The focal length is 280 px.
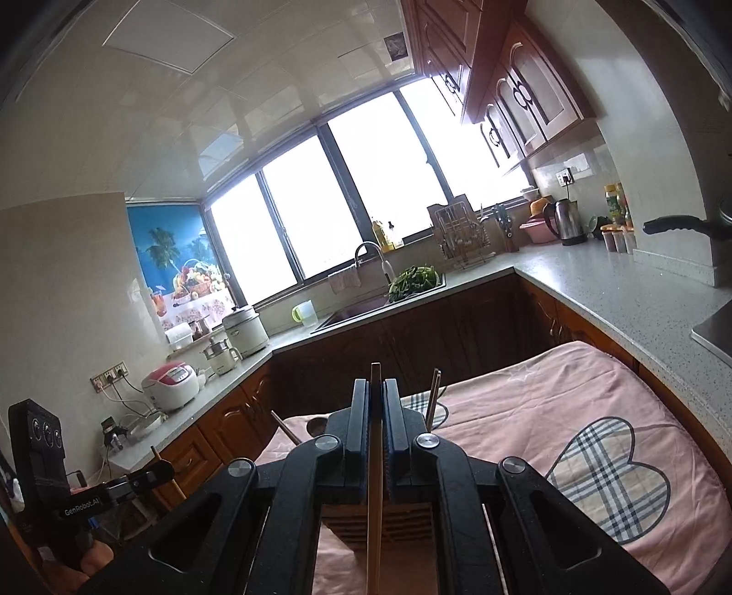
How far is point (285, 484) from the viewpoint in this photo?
6.2cm

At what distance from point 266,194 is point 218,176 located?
20.57 inches

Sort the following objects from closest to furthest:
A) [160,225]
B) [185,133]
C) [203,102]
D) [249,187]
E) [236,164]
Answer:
[203,102] → [185,133] → [160,225] → [236,164] → [249,187]

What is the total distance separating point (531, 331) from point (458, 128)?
1.544m

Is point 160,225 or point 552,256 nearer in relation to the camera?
point 552,256

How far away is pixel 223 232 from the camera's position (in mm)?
2344

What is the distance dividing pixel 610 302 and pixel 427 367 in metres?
1.041

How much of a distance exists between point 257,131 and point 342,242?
112.9 centimetres

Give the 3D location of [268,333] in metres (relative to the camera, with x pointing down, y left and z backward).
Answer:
(0.165, 0.881, -2.294)

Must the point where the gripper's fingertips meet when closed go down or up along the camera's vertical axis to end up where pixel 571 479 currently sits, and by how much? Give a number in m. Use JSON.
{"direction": "down", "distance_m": 0.172}

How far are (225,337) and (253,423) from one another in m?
0.683

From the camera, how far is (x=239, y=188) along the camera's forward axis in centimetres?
218.8

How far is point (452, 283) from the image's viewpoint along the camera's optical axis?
54.05 inches

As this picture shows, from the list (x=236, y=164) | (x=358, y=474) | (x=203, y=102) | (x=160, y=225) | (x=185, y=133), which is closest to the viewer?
(x=358, y=474)

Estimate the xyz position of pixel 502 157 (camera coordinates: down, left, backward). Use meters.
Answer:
(-0.937, -0.780, -1.364)

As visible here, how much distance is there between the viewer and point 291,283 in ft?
7.639

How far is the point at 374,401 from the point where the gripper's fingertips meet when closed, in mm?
19

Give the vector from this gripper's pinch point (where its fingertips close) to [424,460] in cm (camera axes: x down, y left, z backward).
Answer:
(0.6, -1.4, 5.6)

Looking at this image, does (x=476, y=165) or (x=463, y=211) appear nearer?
(x=463, y=211)

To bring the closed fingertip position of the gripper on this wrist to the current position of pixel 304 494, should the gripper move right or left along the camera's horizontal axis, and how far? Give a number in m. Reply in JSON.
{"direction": "left", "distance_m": 0.018}

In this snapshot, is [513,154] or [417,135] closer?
[513,154]

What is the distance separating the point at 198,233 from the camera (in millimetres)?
2141

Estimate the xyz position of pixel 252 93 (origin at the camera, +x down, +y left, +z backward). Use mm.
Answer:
(-1313, 713, -1179)

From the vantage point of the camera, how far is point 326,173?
2014 millimetres

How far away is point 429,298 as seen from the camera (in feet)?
4.363

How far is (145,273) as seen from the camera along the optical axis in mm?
1515

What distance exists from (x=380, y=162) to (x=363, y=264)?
0.812 metres
